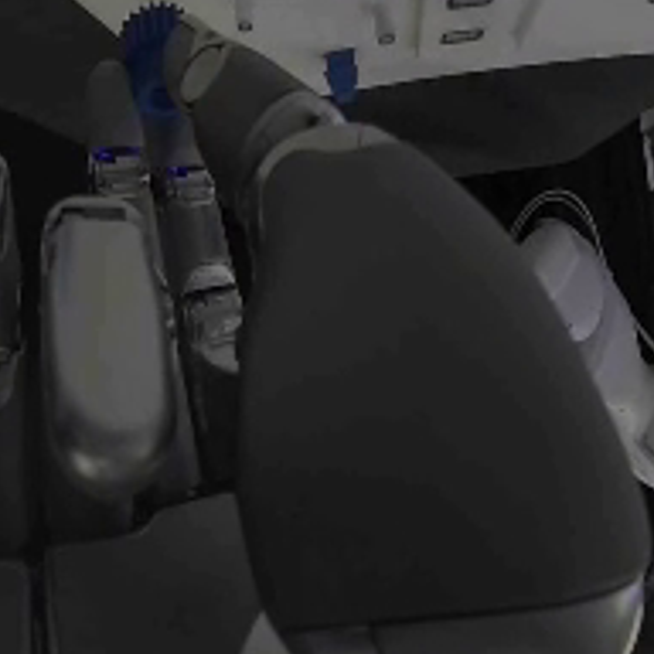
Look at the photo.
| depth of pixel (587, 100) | 38.6 centimetres |
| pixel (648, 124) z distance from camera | 128.4 centimetres |
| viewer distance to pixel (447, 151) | 51.3 centimetres |
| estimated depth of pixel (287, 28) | 22.4 centimetres |
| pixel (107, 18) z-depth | 18.6 centimetres |
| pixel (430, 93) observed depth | 34.5 centimetres |
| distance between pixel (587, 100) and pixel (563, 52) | 14.5 centimetres |
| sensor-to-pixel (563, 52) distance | 27.4 centimetres |
